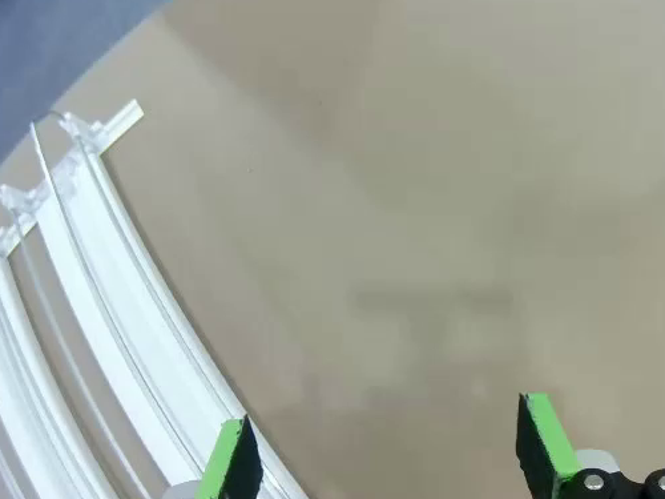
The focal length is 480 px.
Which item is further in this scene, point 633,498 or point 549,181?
point 549,181

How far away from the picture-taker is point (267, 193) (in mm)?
271

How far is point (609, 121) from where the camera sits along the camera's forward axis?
23.6 cm

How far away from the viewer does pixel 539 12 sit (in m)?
0.257

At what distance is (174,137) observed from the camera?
0.293 meters

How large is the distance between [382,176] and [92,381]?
21.9 cm

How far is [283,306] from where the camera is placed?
0.257 m

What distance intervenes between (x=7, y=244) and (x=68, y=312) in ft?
0.296

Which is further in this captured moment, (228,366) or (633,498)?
(228,366)

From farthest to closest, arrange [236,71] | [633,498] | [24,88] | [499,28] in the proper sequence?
1. [24,88]
2. [236,71]
3. [499,28]
4. [633,498]

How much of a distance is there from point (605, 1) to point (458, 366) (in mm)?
250

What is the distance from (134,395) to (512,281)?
0.737ft

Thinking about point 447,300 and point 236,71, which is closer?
point 447,300

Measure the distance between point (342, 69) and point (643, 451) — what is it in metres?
0.276

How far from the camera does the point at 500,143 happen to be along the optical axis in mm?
248

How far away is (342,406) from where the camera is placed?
0.240m

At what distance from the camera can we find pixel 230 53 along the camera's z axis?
11.69 inches

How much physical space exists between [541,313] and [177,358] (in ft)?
0.658

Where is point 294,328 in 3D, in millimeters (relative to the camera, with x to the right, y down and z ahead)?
(-21, 42, 254)

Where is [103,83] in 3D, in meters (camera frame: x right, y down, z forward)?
(-0.173, -0.126, 0.320)

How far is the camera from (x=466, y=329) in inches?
9.22

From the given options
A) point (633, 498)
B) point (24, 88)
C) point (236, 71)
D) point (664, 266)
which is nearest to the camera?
point (633, 498)

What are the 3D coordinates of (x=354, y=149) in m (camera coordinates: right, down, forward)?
(0.012, -0.056, 0.265)
